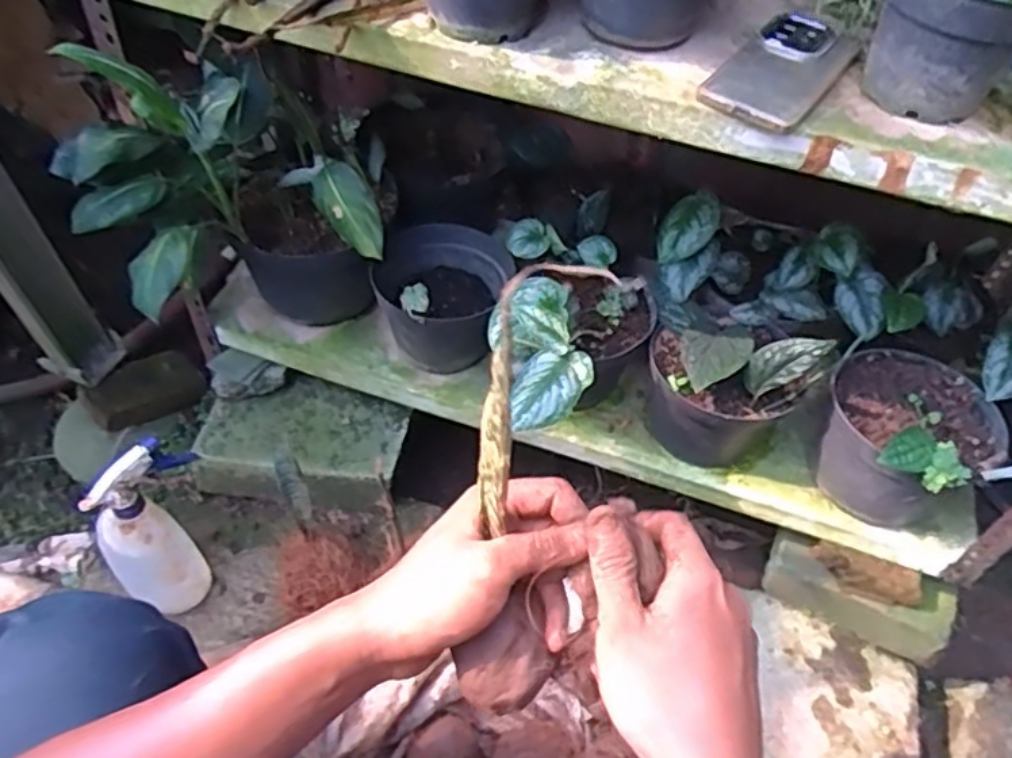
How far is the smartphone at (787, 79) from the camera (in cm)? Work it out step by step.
Edges: (732, 117), (827, 22)
Actual size across the view ≈ 10.5 cm
Apparent size = √((827 − 732)² + (117 − 22)²) = 134 px
Focal length ≈ 750 px
Distance from the camera = focal length × actual size ÷ apparent size = 750 × 10.5 ÷ 134 = 58.8 cm
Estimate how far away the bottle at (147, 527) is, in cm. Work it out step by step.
Edges: (153, 438), (154, 608)
Actual size across the view ≈ 18.8 cm
Apparent size = √((154 − 153)² + (608 − 438)²) = 170 px
Distance from the camera = focal length × actual size ÷ apparent size = 750 × 18.8 ÷ 170 = 82.9 cm
